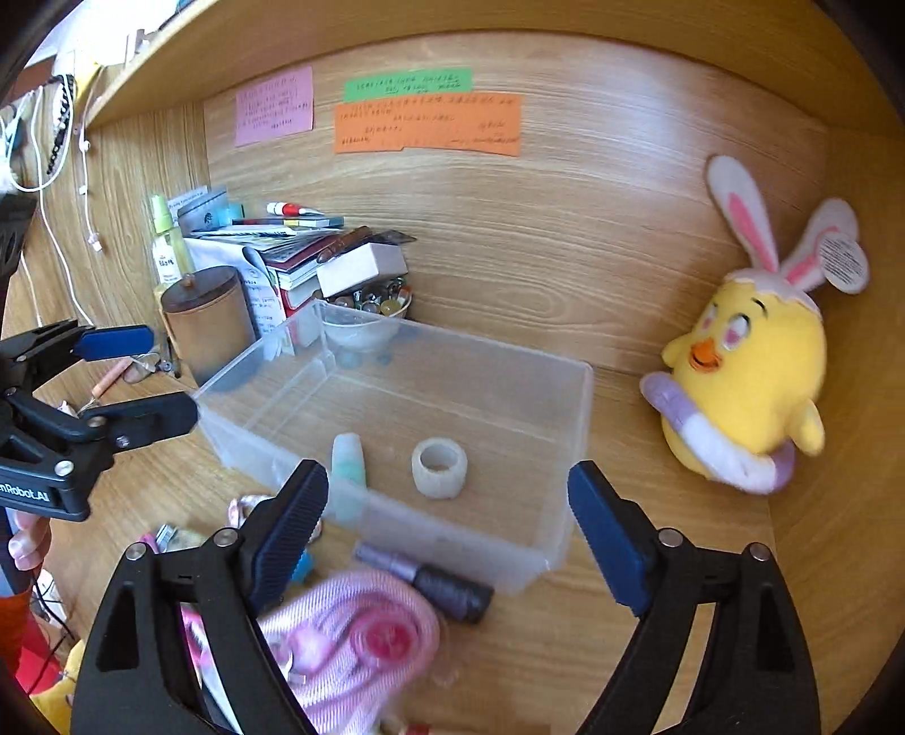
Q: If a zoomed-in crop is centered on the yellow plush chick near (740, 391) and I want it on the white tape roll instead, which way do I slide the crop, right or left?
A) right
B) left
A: B
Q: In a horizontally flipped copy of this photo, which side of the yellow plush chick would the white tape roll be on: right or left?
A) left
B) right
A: B
